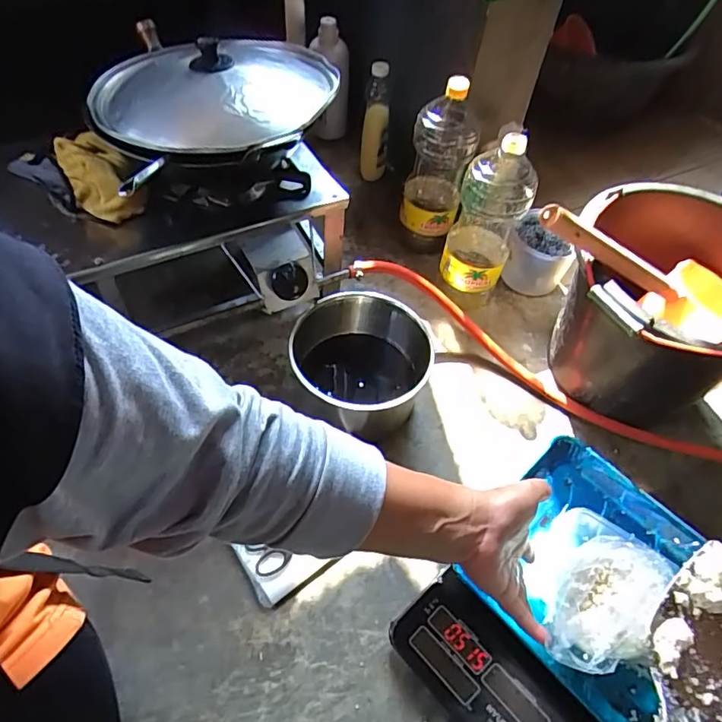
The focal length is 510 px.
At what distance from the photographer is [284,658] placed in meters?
0.586

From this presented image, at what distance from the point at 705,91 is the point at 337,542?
146.6cm

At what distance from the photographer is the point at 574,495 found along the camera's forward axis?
2.035ft

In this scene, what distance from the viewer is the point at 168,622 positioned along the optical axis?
1.948 feet

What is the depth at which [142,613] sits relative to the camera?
59.5cm

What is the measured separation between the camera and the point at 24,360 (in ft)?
0.573

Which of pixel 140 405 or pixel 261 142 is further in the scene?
pixel 261 142

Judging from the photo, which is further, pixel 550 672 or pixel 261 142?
pixel 261 142

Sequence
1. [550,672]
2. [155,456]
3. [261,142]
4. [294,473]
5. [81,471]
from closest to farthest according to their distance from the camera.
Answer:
[81,471]
[155,456]
[294,473]
[550,672]
[261,142]

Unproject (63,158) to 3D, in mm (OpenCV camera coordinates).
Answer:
(-388, -264, 668)

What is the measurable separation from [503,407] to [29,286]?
0.712 metres

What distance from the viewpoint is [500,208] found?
75.5cm

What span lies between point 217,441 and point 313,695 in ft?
1.435

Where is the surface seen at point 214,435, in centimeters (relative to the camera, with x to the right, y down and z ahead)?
(-8.0, 4.1, 27.9)

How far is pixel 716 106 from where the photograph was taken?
1272 mm

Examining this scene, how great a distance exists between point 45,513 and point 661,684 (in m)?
0.328

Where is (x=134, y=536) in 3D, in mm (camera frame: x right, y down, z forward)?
(-117, 91, 265)

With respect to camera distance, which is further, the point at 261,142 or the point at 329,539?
the point at 261,142

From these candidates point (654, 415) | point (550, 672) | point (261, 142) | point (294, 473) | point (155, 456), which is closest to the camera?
point (155, 456)

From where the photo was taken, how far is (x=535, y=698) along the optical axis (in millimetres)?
518

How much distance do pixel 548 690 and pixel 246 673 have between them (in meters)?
0.322

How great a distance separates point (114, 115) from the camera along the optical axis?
0.625 m

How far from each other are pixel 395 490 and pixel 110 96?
23.43 inches
